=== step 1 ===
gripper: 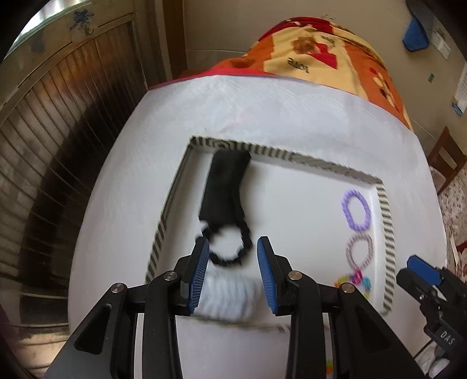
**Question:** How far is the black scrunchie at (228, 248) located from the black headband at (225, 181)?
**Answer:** 82 mm

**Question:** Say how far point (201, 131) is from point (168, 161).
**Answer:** 79 mm

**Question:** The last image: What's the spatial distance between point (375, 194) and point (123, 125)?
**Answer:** 606 mm

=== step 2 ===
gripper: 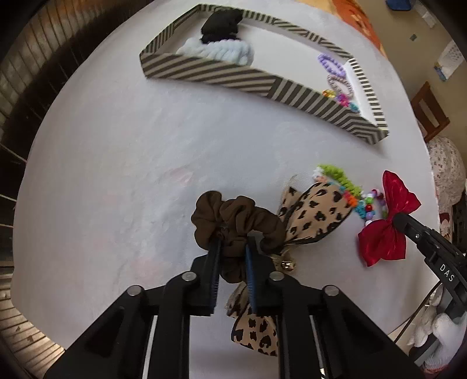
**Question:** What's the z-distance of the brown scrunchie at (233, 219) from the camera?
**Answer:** 111 mm

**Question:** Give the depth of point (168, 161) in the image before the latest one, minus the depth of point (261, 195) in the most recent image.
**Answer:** 106 mm

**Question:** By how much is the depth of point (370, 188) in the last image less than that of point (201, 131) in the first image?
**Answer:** 103 mm

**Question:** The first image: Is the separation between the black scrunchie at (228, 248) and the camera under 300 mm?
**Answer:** yep

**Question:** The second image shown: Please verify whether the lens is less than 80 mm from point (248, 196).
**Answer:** nope

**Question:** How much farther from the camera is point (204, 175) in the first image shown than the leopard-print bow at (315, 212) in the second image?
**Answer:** 129 mm

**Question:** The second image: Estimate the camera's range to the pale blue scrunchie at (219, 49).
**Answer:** 141 mm

